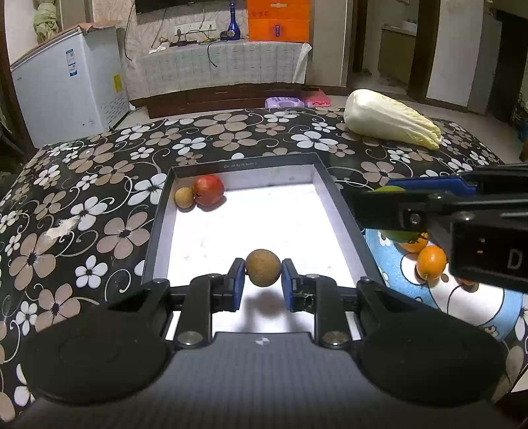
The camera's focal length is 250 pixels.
[request] To get to the brown round fruit at column 263, row 264, does the small yellow fruit at column 184, row 197 need to travel up or down in the frame?
[reply] down
[request] Considering only width, is the red fruit at column 208, row 188 narrow enough to pass between fingers opened to 0.02 meters?
[reply] nope
[request] Imagine the robot picked up the red fruit at column 208, row 188 and placed it at the brown round fruit at column 263, row 264. Would it have moved the object closer to the camera or farther from the camera?
[reply] closer
[request] Which is it for the brown round fruit at column 263, row 264 to reach the small yellow fruit at column 184, row 197: farther from the camera, or closer to it?
[reply] farther
[request] Does the red fruit at column 208, row 188 need to move down or up in the image so that it reaches the brown round fruit at column 263, row 264?
[reply] down
[request] Which way must the small yellow fruit at column 184, row 197 move to be centred horizontally in the photo, right or left?
[reply] right
